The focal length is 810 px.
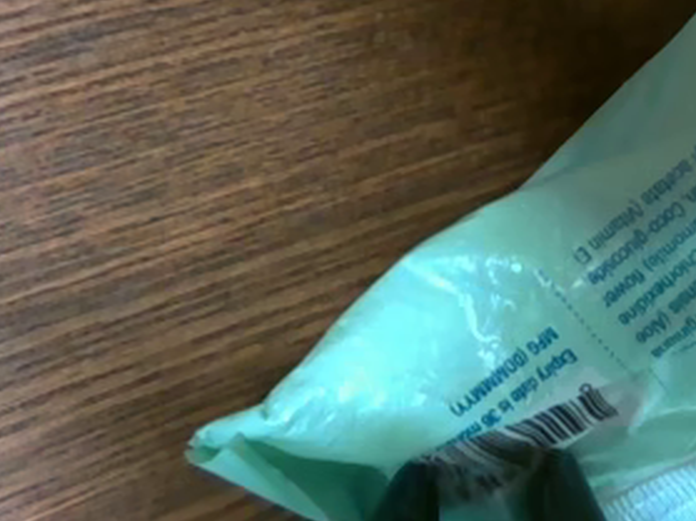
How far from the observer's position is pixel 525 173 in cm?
9.8

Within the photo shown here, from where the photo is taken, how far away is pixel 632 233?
0.247 ft

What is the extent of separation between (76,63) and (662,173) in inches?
2.30

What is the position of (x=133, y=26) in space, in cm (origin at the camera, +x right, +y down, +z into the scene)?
(-2.1, -2.4, 8.5)

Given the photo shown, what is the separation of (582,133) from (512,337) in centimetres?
2.4

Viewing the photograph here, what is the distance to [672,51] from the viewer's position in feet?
0.262

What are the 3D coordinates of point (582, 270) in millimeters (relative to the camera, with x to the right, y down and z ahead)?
(23, 1, 77)

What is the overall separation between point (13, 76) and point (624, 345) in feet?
0.214

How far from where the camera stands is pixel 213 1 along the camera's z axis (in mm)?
86

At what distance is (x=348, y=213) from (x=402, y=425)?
2.6 centimetres

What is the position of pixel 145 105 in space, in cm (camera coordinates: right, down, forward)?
(-2.0, -1.6, 8.7)

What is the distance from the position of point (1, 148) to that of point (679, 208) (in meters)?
0.066

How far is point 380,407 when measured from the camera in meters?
0.082

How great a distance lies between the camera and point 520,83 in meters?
0.095

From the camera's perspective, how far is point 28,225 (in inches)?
3.44

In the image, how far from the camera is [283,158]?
91mm

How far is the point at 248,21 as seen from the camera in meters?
0.087
